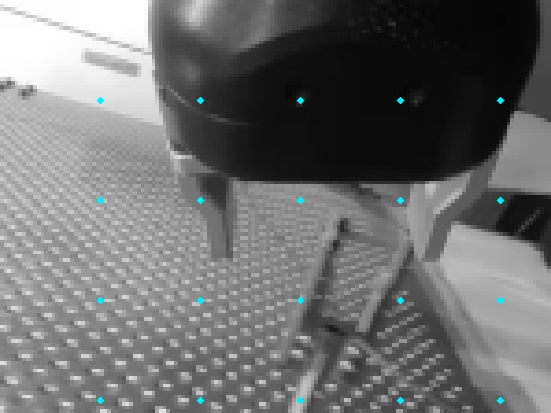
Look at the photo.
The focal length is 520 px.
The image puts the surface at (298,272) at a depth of 19.8 in.
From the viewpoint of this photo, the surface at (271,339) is 15.3 in away.
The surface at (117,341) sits 13.2 in from the camera.
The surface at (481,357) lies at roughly 18.1 in from the camera.
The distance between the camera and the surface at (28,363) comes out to 11.6 in.
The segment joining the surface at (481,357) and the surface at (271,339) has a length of 7.9 in.
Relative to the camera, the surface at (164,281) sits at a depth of 16.3 in.
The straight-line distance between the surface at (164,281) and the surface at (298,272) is 5.6 in.
